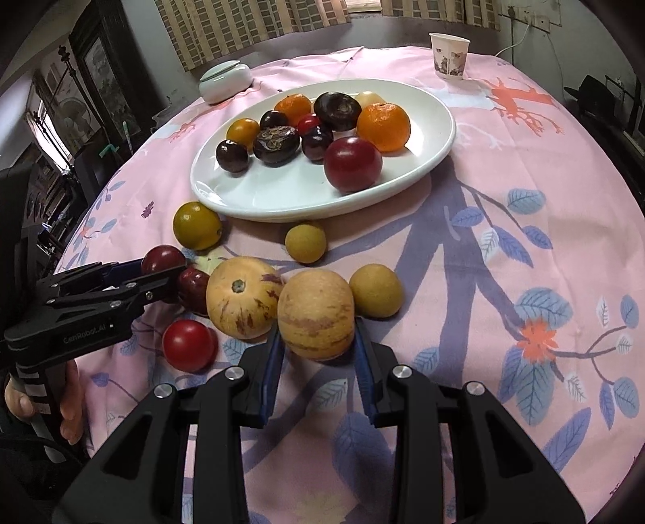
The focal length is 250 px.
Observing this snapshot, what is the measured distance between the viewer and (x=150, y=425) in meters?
0.05

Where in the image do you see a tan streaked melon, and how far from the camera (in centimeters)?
(315, 313), 9.5 centimeters

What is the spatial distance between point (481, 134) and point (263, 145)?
21.8 centimetres

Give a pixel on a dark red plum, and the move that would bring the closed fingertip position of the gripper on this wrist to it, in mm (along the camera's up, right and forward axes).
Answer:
[162, 260], offset (38, -110, 19)

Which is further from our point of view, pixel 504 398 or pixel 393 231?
pixel 393 231

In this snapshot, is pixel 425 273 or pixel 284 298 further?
pixel 425 273

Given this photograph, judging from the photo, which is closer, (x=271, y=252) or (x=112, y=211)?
(x=271, y=252)

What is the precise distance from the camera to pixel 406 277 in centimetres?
13.6

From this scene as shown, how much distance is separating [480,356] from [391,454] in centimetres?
6.5

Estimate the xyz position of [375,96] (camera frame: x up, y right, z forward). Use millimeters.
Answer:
(163, 55, 199)

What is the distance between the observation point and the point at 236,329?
12.0 cm

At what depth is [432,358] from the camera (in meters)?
0.11

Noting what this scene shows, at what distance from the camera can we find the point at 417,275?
0.14 meters

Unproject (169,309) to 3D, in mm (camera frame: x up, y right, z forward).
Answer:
(-35, -113, 161)

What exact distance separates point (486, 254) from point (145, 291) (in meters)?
0.21

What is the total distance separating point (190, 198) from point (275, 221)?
0.496 ft

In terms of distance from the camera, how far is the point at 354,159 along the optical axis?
0.15m

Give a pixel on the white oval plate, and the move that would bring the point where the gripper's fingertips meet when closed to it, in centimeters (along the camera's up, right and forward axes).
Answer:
(274,194), offset (9.3, -3.8, 6.7)

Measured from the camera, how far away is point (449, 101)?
0.24 meters

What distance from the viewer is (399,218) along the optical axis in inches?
6.10
